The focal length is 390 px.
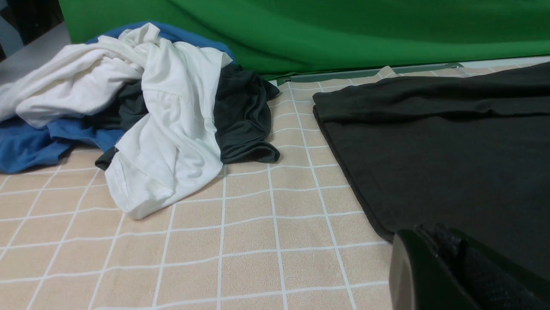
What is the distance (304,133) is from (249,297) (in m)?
0.24

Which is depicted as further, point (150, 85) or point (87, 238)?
point (150, 85)

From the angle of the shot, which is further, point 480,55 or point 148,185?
point 480,55

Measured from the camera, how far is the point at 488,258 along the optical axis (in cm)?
9.3

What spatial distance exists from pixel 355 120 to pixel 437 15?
0.835 ft

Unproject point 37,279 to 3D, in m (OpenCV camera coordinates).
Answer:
(-0.188, 0.094, 0.307)

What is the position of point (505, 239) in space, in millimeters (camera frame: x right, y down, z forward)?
(186, 65, 316)

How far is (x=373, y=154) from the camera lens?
0.43 metres

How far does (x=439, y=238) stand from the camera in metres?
0.11

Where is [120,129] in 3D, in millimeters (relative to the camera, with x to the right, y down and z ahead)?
(-192, -37, 482)

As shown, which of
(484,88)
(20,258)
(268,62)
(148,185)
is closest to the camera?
(20,258)

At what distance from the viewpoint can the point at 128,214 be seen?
13.84 inches

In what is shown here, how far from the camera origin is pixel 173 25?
0.58m

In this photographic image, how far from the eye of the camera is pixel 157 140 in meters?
0.42

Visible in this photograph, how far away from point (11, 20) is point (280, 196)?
84.7 cm

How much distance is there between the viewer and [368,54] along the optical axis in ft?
2.02

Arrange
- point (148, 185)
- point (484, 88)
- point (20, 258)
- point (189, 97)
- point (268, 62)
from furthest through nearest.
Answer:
point (268, 62)
point (484, 88)
point (189, 97)
point (148, 185)
point (20, 258)

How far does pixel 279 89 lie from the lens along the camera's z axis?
23.08 inches

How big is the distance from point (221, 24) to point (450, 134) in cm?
35.7

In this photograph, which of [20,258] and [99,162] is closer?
[20,258]

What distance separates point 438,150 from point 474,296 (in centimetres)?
35.9

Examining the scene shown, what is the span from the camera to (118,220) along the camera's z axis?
1.178 ft

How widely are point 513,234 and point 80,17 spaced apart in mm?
612
